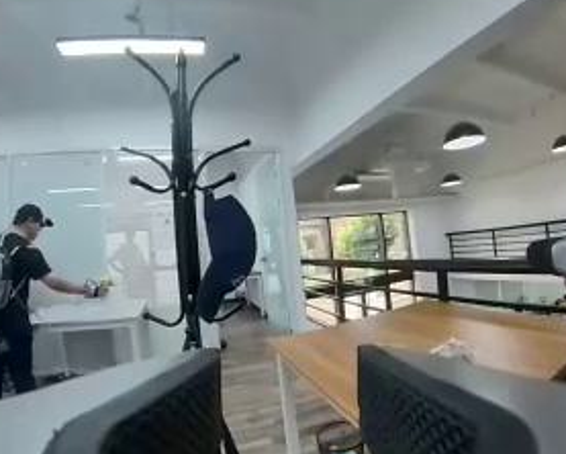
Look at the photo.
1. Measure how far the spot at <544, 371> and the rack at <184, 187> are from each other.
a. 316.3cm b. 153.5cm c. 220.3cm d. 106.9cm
d. 106.9cm
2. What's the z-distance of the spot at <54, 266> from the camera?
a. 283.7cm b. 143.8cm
a. 283.7cm
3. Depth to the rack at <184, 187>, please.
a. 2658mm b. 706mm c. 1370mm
b. 706mm
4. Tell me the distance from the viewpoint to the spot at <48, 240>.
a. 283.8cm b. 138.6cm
a. 283.8cm
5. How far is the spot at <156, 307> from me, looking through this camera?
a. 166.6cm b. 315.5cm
b. 315.5cm
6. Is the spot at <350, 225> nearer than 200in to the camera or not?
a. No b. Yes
a. No
